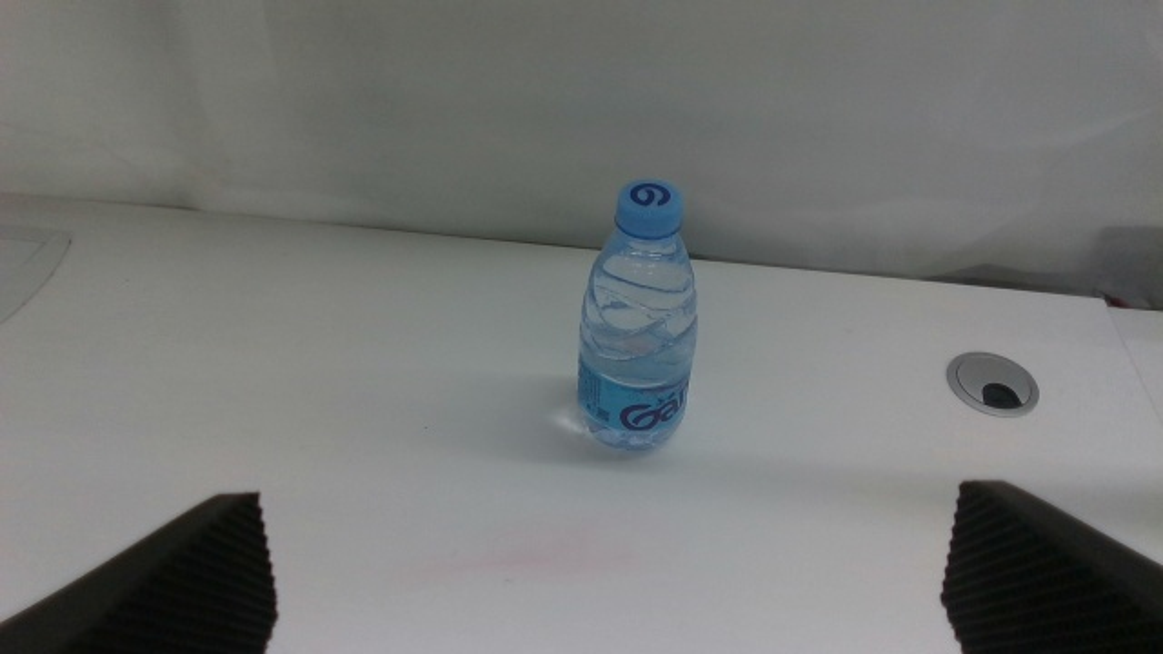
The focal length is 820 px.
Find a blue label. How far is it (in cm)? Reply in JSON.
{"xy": [627, 407], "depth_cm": 45.8}
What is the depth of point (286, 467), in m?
0.464
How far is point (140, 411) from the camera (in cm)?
48.6
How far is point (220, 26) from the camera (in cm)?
53.9
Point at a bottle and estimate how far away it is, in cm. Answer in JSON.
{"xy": [640, 324], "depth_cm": 42.8}
